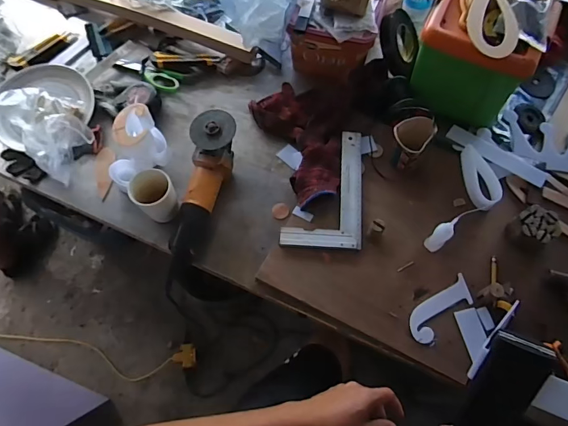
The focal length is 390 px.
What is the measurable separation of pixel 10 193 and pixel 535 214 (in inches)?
66.80

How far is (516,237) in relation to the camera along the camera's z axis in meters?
0.688

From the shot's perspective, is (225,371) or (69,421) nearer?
(69,421)

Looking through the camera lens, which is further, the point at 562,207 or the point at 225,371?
the point at 225,371

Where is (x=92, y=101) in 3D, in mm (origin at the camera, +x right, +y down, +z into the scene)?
(-395, -229, 858)

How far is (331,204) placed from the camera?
738 millimetres

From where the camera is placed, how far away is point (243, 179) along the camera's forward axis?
80.3 cm

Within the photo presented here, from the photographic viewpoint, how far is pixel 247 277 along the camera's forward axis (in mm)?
718

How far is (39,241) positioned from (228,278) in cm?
112.3

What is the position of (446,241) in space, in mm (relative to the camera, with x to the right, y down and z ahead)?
(293, 52, 692)

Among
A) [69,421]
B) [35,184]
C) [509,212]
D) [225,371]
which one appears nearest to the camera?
[509,212]

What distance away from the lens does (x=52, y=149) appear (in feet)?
2.518

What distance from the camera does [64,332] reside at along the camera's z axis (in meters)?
1.391

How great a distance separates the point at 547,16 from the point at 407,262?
0.505 m

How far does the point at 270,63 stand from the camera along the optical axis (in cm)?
93.7

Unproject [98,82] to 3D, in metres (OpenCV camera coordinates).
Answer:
(-0.408, -0.286, 0.916)

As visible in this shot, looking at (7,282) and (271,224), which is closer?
(271,224)

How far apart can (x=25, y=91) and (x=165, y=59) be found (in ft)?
0.920

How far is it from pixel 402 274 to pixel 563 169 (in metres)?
0.408

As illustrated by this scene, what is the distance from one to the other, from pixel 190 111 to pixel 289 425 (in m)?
0.677

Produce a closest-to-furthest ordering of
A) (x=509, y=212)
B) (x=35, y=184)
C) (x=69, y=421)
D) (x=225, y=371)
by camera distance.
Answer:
(x=509, y=212)
(x=35, y=184)
(x=69, y=421)
(x=225, y=371)

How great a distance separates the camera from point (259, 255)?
734mm

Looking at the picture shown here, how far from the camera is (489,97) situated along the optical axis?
2.583 ft
